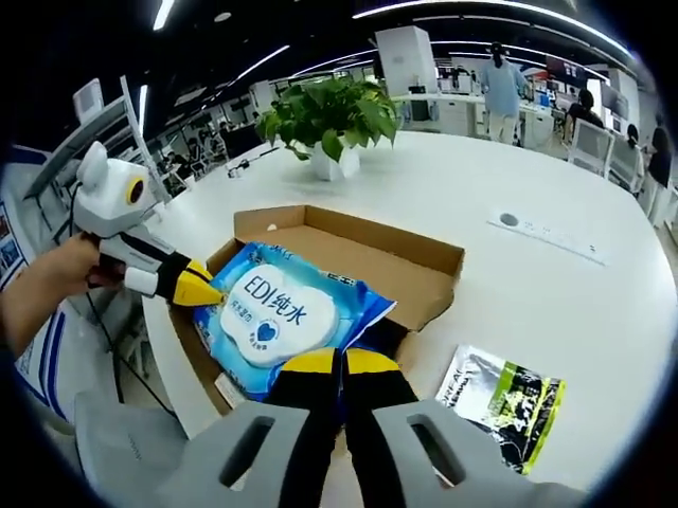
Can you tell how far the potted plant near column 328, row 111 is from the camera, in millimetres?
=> 445 mm.
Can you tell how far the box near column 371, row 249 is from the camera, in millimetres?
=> 339 mm.
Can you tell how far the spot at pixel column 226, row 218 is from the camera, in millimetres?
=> 620 mm.
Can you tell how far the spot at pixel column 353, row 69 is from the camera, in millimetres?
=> 4548 mm.
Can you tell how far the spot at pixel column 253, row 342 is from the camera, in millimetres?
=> 140 mm.
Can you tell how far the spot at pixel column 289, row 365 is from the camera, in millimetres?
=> 87 mm.
